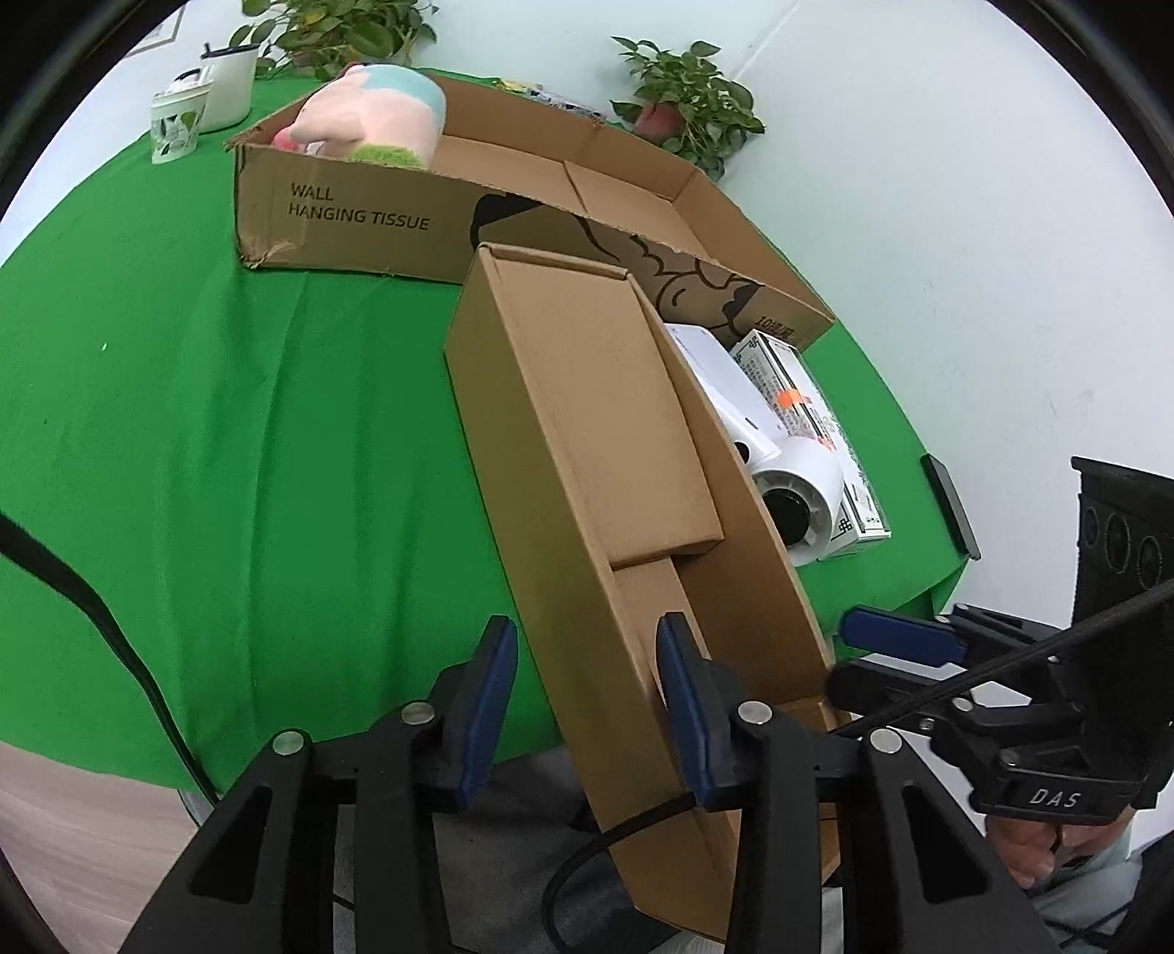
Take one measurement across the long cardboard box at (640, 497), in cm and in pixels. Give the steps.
Actual size ≈ 10.3 cm
Endpoints: (500, 554), (738, 458)
Apparent size = √((738 - 500)² + (554 - 458)²) = 257 px
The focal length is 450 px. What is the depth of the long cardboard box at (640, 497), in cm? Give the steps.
Depth = focal length × actual size / apparent size = 450 × 10.3 / 257 = 18.0 cm
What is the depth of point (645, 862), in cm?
11.3
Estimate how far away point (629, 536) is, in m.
0.162
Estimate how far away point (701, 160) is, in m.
0.907
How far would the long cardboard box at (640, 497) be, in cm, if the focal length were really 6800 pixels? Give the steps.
Depth = focal length × actual size / apparent size = 6800 × 10.3 / 257 = 272.5 cm
